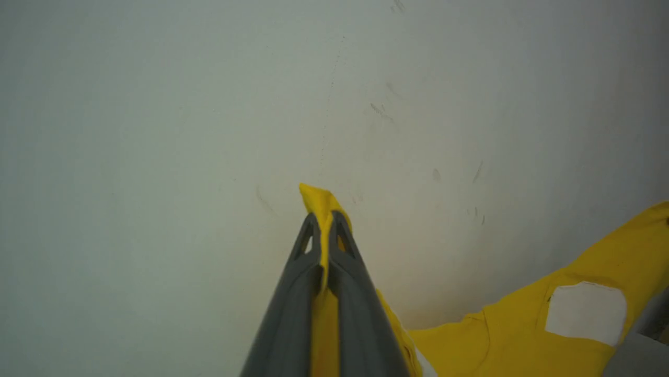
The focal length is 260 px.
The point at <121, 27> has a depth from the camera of 200 millimeters.
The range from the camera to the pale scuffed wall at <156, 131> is 219 millimeters.
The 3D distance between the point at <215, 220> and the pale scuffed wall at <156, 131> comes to 96 millimeters.
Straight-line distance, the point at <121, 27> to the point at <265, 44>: 113 millimeters.
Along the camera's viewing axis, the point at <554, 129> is 354 millimeters out.
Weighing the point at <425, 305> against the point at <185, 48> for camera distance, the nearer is the point at <185, 48>.
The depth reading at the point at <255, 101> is 237 millimeters.
